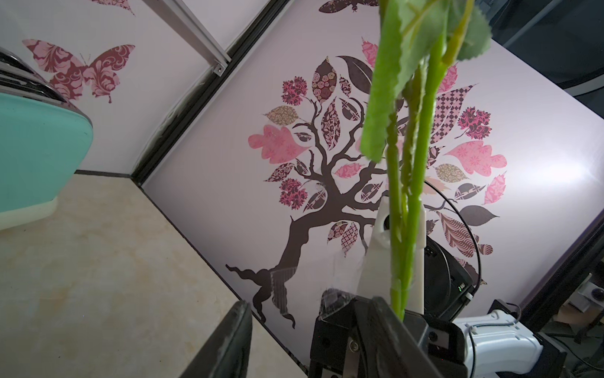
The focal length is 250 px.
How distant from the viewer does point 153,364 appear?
40.0 cm

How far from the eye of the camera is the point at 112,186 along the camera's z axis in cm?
64.3

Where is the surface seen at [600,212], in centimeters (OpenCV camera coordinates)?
(75.4, 5.5, 61.7)

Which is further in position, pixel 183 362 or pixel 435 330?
pixel 183 362

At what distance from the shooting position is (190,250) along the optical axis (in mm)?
681

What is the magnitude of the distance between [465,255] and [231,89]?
2.659ft

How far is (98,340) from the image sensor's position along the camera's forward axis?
36.8 cm

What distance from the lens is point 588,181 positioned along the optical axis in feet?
2.03

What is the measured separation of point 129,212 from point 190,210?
0.18 meters

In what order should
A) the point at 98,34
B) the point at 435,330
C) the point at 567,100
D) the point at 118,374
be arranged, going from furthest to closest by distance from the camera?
the point at 567,100 → the point at 98,34 → the point at 118,374 → the point at 435,330

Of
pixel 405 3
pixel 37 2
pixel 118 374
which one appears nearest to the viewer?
pixel 405 3

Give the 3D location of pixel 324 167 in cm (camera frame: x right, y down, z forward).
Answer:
(6.8, -6.3, 73.2)

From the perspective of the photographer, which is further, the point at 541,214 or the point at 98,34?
the point at 541,214

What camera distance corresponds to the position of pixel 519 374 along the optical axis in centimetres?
35.6

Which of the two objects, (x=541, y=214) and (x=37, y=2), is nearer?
(x=37, y=2)

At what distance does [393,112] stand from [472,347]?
1.231ft

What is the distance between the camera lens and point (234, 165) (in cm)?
76.9

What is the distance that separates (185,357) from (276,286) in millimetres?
328

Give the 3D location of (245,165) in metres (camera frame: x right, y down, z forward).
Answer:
(-0.173, -0.071, 0.764)

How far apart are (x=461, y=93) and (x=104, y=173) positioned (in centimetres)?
99.7

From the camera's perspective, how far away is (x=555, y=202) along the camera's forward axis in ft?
2.08

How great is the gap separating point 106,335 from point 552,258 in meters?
0.96

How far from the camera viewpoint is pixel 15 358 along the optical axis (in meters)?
0.29
